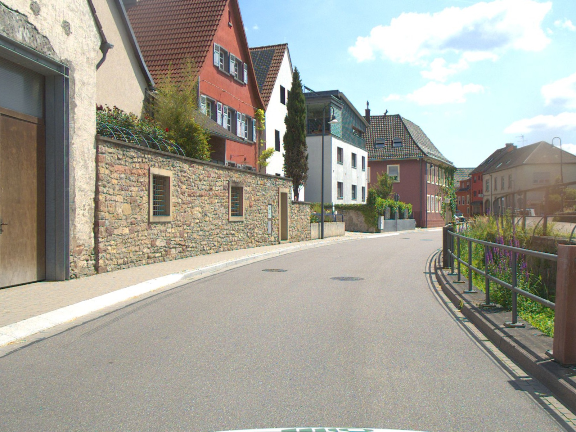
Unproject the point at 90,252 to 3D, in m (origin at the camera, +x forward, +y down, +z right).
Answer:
(12.85, 0.76, -4.35)

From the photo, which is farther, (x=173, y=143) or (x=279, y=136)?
(x=279, y=136)

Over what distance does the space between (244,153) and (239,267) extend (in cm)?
1334

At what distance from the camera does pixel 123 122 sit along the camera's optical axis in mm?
15931

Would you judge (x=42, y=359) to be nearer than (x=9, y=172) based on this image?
Yes

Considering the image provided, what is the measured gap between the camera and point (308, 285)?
12.9m

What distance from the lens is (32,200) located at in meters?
11.5

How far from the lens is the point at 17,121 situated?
1097 cm

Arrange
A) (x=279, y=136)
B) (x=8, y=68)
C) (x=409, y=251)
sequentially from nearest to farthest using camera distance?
(x=8, y=68) < (x=409, y=251) < (x=279, y=136)

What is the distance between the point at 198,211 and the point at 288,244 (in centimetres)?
865

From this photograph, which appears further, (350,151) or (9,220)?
(350,151)

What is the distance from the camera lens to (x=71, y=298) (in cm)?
992

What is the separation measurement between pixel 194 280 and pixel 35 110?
15.9ft

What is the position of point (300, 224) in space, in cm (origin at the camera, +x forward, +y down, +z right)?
(2894, 42, 61)

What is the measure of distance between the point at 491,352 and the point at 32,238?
884cm

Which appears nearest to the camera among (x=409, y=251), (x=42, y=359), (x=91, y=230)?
(x=42, y=359)

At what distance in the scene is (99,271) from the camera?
43.1 feet

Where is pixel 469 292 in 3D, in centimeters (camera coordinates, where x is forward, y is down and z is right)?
(1098, 138, 345)

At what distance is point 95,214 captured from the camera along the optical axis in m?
13.1

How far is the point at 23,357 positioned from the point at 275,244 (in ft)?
63.9

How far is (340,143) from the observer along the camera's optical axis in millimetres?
50090

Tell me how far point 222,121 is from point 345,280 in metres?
14.6

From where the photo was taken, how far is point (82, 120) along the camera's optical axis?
12540 mm
